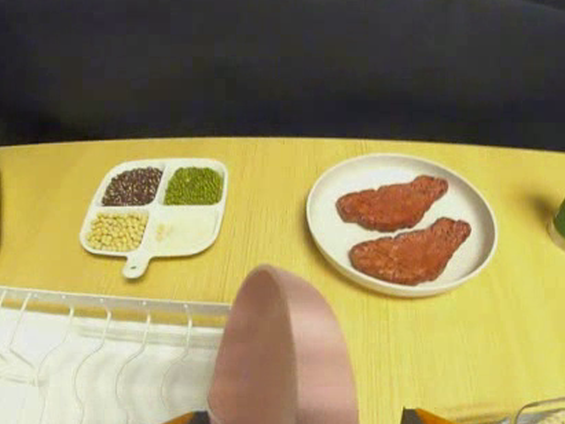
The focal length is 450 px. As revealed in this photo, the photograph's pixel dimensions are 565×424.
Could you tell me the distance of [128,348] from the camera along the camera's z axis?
34.8cm

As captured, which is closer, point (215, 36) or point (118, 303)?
point (118, 303)

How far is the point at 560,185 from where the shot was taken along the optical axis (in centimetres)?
51.4

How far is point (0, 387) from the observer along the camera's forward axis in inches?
12.33

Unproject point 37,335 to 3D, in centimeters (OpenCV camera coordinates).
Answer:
(-22.6, 12.4, 35.4)

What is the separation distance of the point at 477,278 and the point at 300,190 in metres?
0.22

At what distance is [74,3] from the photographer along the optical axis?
19.03 inches

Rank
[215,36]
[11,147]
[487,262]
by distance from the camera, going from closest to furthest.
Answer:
[487,262] → [215,36] → [11,147]

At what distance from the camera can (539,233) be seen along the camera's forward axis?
1.486ft

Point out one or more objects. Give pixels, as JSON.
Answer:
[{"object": "white wire dish rack", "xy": [0, 387]}]

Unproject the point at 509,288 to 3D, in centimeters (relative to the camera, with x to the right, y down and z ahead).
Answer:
(22.2, 8.4, 39.7)

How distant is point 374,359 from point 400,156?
0.27 m

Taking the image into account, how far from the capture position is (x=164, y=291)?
1.327 feet

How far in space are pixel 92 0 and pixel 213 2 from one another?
6.27 inches

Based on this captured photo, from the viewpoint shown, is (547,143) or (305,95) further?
(547,143)

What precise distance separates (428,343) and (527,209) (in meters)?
0.25

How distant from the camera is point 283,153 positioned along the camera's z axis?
1.850 feet

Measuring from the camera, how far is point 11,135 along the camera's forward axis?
62.6 centimetres
